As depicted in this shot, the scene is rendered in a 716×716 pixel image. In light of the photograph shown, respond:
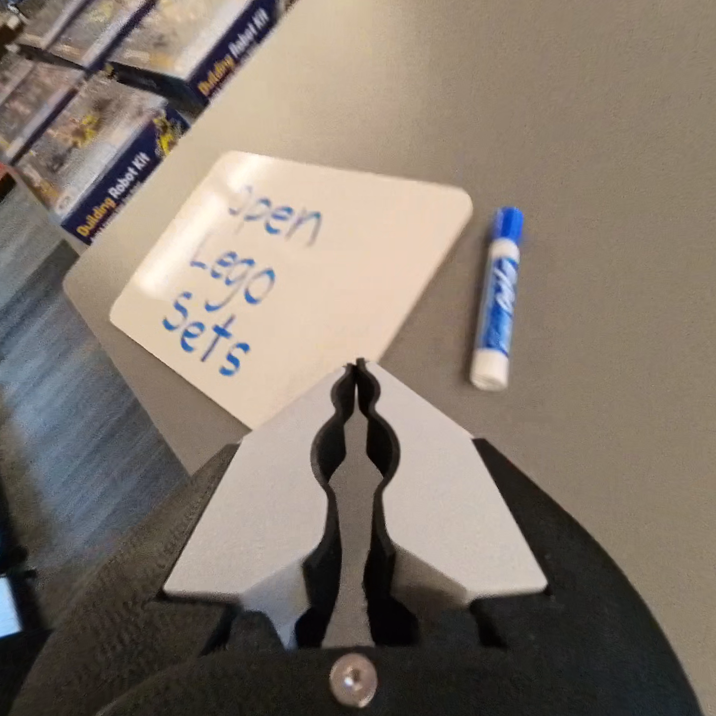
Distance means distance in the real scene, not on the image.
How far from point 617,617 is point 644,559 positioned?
0.511 feet

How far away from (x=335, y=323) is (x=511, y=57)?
10.39 inches

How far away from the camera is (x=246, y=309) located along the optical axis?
1.160 feet

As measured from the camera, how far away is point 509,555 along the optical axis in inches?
2.59

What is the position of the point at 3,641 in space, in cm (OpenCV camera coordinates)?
(-34.5, 27.8, 36.1)

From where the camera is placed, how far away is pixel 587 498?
191 millimetres

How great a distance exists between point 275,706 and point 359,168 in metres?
0.388

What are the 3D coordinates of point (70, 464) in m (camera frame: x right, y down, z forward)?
(-1.140, 0.433, 1.553)

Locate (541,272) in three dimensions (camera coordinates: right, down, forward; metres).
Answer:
(0.115, -0.051, 0.257)

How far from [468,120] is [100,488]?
1638 millimetres

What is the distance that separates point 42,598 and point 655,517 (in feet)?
5.991

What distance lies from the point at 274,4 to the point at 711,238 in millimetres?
651

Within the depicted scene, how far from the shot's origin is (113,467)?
1.446 metres

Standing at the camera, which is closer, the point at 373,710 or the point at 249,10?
the point at 373,710

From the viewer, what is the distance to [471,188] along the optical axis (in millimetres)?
311

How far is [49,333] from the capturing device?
2.081m

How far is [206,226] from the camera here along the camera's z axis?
17.16 inches

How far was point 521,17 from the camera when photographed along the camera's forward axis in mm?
372

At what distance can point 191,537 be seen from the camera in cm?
7.0
